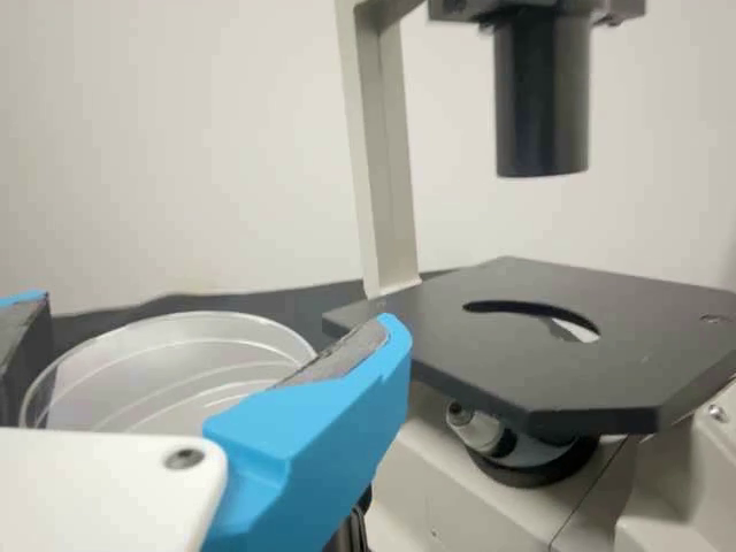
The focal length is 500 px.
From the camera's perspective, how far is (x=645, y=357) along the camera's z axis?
0.741 feet

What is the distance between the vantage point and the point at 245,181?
42.68 inches

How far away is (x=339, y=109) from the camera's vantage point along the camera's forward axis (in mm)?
1042

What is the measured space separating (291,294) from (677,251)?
2.546 ft

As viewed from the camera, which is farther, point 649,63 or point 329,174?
point 329,174

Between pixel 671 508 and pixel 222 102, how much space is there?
103.0 cm

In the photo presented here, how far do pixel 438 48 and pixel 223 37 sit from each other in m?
0.420

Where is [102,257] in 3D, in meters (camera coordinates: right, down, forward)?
(-0.596, -0.040, 1.134)

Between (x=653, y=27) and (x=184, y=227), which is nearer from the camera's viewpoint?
(x=653, y=27)

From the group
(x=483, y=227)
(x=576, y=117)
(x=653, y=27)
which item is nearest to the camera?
(x=576, y=117)

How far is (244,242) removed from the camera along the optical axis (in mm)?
1126

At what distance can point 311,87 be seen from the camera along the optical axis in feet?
3.365

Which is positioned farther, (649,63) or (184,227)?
(184,227)

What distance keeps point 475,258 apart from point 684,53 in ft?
1.664

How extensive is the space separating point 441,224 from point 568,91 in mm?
817

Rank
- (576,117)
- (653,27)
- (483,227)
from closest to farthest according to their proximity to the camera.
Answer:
(576,117) → (653,27) → (483,227)

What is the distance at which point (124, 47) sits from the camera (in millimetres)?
1003

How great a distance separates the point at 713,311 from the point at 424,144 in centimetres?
79.3

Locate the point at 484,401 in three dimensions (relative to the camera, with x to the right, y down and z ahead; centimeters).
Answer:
(4.9, 5.4, 21.2)

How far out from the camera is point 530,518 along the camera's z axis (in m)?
0.262

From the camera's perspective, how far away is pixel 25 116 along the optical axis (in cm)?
104.7

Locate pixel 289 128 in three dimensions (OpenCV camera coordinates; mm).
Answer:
(-167, -308, 1052)

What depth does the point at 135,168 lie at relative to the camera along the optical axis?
1076 millimetres
